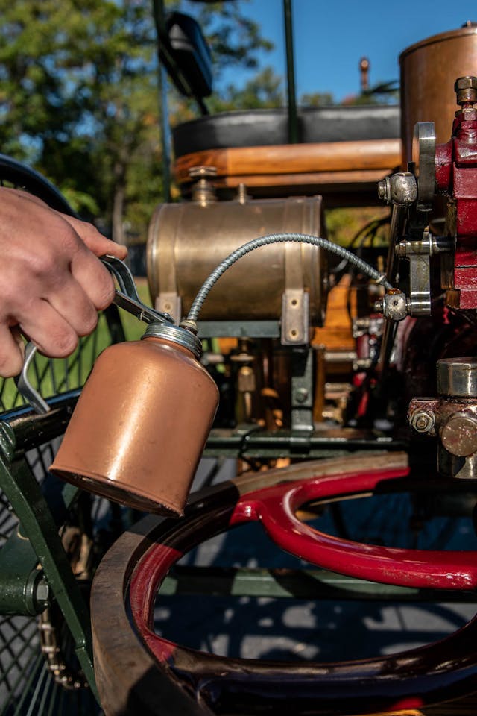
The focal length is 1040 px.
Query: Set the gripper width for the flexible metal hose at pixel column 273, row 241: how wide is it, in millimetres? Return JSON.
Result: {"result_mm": 6}
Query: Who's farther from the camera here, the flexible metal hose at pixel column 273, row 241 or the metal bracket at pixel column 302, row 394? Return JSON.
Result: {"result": "metal bracket"}
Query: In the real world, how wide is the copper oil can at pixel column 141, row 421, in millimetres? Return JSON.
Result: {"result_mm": 82}
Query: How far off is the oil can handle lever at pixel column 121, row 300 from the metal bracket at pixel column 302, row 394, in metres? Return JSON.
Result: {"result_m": 0.419}
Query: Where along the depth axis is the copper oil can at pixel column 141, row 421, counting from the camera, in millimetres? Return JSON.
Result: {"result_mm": 647}
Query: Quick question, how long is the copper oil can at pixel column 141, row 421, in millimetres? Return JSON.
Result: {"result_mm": 116}
